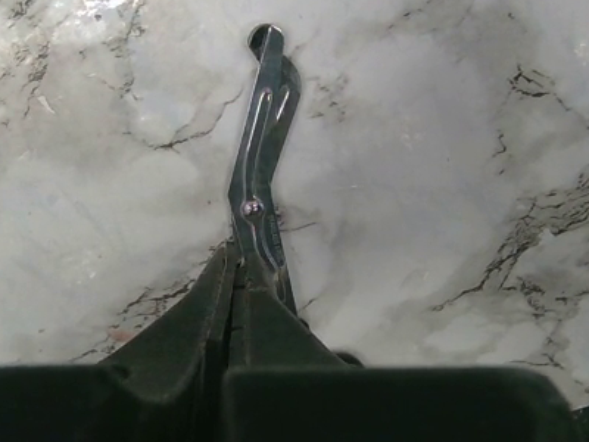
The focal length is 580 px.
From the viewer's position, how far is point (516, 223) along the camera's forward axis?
193 mm

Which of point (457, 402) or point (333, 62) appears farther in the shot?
point (333, 62)

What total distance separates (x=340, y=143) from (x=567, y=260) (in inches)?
3.45

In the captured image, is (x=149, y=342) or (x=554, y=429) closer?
(x=554, y=429)

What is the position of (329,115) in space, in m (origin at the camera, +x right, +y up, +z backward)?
(0.010, 0.032, -0.177)

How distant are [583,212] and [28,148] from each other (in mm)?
180

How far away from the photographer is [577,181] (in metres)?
0.189

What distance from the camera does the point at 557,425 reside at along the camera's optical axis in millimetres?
33

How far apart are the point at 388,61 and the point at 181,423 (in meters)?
0.143

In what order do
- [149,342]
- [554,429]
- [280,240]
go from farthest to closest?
1. [280,240]
2. [149,342]
3. [554,429]

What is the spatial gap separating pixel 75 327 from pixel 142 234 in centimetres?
4.3

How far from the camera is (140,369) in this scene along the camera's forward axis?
0.074 m

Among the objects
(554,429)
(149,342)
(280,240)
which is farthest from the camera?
(280,240)

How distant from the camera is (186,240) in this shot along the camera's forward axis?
188mm

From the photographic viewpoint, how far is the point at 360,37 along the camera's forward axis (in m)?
0.170

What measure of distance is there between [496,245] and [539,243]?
1.4 cm

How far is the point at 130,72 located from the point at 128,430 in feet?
0.470

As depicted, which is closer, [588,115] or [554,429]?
[554,429]

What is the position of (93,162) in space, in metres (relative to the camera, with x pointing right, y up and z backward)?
(-0.063, 0.018, -0.178)

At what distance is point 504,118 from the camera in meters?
0.180

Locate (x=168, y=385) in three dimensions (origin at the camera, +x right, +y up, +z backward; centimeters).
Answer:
(-1.4, -1.9, -6.6)

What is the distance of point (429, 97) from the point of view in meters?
0.177

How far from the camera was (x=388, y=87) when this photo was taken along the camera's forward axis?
17.5 centimetres
